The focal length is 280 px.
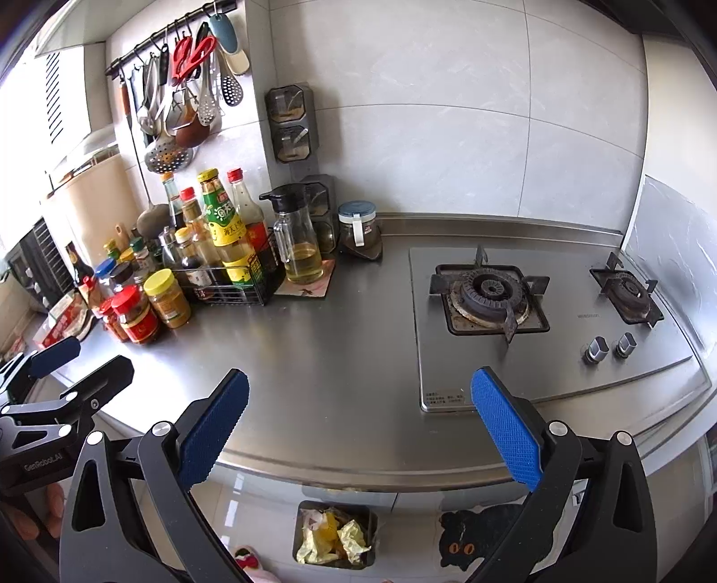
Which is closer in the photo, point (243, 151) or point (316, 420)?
point (316, 420)

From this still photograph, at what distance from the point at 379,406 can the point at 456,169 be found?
55.3cm

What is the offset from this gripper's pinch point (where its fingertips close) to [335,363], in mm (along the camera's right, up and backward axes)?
(-35, -67, -275)

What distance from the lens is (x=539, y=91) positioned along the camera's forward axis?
410 mm

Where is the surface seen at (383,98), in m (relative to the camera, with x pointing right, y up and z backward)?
(0.056, 0.434, -0.496)

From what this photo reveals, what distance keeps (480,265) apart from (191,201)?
1.898 feet

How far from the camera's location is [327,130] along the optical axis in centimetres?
55.5

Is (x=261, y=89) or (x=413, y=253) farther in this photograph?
(x=413, y=253)

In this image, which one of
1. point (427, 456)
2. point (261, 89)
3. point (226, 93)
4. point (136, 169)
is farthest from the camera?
point (136, 169)

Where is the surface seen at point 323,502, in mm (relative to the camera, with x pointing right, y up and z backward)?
(-93, -557, -583)

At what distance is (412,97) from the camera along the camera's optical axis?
0.488 metres

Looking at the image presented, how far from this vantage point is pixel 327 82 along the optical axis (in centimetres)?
47.7

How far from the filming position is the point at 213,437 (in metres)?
0.075

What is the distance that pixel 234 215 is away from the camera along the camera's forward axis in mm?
427

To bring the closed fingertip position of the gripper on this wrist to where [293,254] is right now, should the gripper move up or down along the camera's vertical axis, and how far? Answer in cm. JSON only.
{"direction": "up", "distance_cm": 11.2}

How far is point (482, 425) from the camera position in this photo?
0.302 metres

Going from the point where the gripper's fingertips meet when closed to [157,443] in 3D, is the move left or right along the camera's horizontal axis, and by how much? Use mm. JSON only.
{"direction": "left", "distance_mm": 60}

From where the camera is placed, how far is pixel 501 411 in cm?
8.2

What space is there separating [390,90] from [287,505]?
4.470ft

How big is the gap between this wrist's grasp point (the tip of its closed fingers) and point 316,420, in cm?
24.7

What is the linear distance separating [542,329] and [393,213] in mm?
451

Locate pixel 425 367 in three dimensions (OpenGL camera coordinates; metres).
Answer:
(0.096, -0.102, -0.372)

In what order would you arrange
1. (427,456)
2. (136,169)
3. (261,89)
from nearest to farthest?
(427,456)
(261,89)
(136,169)

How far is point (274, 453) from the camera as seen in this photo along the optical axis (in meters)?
0.295

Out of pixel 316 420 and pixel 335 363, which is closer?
pixel 316 420

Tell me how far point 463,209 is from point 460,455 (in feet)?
1.901

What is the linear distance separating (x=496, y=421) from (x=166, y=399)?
1.557ft
